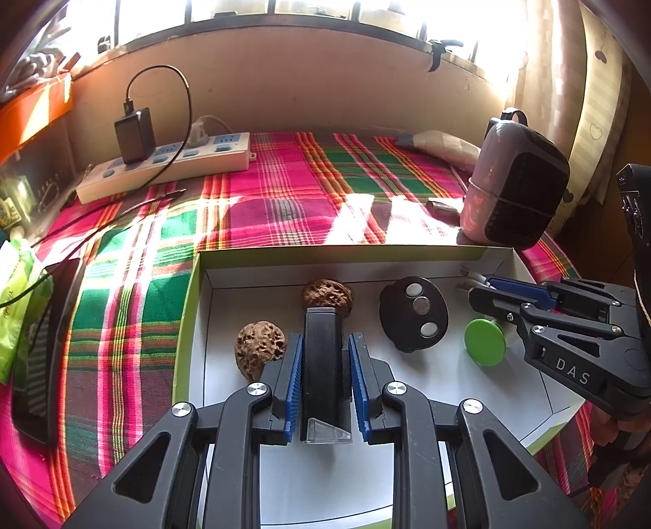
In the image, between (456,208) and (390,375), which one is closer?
(390,375)

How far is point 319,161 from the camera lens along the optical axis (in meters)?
0.298

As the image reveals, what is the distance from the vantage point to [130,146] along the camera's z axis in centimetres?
20.6

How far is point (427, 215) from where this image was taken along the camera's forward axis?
0.243m

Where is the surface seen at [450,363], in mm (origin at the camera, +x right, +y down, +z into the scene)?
(80, 56, 139)

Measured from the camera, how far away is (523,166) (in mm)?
147

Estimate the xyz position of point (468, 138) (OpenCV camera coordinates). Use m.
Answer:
(0.336, -0.322, 0.453)

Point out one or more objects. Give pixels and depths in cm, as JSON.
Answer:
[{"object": "green round cap", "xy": [485, 342], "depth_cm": 13.0}, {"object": "white box", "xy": [211, 268], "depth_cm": 13.9}]

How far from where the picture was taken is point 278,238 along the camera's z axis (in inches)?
7.53

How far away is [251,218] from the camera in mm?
205

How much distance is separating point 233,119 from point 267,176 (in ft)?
0.641

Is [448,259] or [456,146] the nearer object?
[448,259]

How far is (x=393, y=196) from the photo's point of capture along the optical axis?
0.260 m

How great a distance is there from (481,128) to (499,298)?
1.773ft

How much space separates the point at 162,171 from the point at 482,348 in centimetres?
34.2

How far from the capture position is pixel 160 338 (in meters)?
0.127

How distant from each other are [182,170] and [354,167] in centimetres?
21.2

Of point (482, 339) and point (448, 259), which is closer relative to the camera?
point (482, 339)
